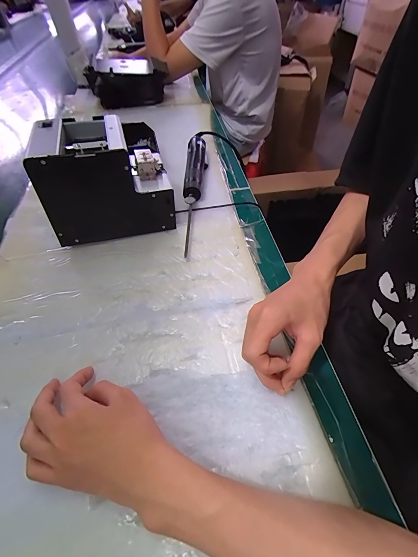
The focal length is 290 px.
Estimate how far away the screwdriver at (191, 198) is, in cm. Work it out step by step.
Edge pixels: (200, 133), (186, 259)
Actual size across the view ≈ 24.2 cm
Size in pixels = sqrt((200 - 186)^2 + (259 - 133)^2) = 127 px
Distance from the camera = focal length * actual size / size in pixels = 290 * 24.2 / 127 = 55.3 cm
